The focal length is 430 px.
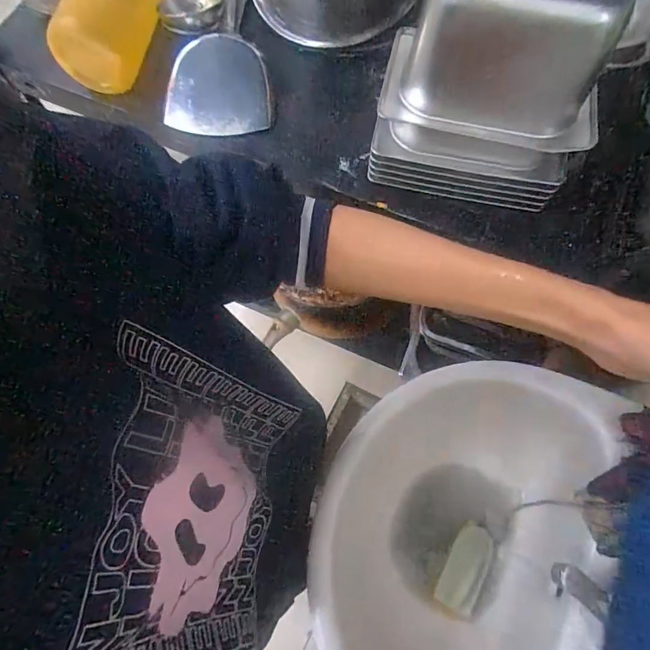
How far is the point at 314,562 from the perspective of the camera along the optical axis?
1.878 feet

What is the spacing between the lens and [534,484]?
649 mm

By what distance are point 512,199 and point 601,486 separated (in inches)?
14.91

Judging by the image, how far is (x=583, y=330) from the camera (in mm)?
246

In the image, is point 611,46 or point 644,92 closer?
point 611,46

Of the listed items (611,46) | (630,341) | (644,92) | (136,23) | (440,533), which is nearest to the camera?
(630,341)

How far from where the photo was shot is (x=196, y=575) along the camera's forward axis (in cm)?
34.2

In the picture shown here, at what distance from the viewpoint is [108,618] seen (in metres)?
0.24

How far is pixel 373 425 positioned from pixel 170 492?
0.36 meters

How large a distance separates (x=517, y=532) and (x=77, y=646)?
628 millimetres

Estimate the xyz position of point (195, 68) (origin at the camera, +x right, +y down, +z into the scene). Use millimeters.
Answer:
(-140, -279, 470)

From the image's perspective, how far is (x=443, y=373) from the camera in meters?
0.61

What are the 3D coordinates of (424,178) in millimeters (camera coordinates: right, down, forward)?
(100, -146, 433)

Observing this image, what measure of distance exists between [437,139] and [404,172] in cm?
4.3

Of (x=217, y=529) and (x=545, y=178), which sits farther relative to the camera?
(x=545, y=178)

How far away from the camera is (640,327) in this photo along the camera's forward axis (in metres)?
0.22

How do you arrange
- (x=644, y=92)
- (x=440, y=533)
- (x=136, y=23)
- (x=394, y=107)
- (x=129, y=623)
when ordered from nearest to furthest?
(x=129, y=623) → (x=394, y=107) → (x=644, y=92) → (x=136, y=23) → (x=440, y=533)

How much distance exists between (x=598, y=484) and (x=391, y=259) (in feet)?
1.50

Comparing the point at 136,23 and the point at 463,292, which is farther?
the point at 136,23

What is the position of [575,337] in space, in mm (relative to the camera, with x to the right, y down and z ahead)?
(147, 7, 253)

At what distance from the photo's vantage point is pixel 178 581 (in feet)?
1.02

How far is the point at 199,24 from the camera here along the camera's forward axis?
0.48 meters

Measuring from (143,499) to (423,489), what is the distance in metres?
0.53
